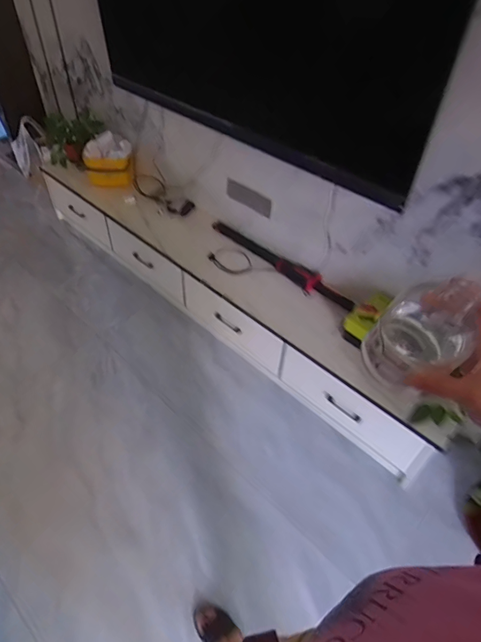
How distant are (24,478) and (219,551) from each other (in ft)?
2.542

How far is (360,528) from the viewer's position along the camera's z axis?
4.545 ft

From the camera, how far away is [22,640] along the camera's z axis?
1153 millimetres

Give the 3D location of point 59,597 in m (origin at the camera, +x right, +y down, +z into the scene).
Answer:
(-0.539, 0.824, 1.244)

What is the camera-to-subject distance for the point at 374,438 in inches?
56.19

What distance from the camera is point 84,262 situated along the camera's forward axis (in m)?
2.348

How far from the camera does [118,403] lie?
1729 millimetres

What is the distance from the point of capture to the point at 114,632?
117.0 centimetres

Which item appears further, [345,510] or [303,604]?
[345,510]

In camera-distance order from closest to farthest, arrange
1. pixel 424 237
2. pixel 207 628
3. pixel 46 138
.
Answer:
pixel 207 628, pixel 424 237, pixel 46 138

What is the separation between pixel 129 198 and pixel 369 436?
151.4cm

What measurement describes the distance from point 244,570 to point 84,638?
0.477 meters

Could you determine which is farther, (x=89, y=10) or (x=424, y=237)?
(x=89, y=10)

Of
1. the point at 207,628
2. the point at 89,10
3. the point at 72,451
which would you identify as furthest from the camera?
the point at 89,10

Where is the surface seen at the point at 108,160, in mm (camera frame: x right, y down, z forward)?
(-643, -781, 2030)

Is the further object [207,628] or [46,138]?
[46,138]

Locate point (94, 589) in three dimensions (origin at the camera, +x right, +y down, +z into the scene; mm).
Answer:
(-438, 807, 1256)

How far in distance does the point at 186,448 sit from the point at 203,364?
1.279ft

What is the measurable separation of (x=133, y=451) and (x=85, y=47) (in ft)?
6.075

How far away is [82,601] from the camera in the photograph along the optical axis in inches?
48.61

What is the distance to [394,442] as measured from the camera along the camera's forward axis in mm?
1368

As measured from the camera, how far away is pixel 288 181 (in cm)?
148.5

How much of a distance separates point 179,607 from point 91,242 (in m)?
1.803
